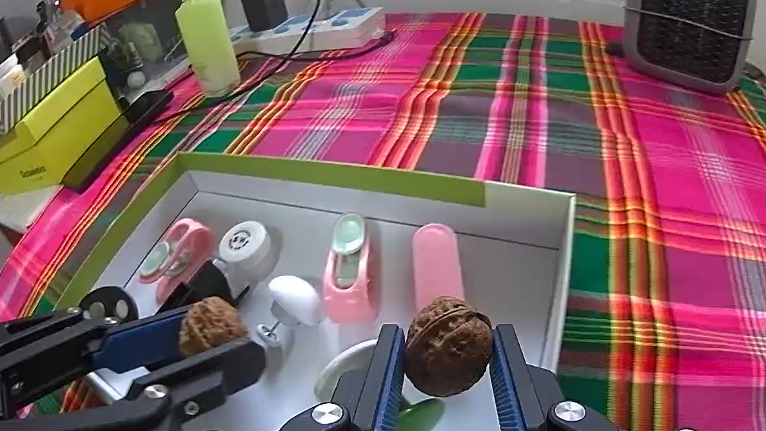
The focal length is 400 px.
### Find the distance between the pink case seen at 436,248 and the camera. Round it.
Approximately 6 in.

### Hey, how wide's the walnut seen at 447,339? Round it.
Approximately 1 in.

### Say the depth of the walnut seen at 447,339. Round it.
Approximately 4 in.

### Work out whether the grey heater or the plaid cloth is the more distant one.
The grey heater.

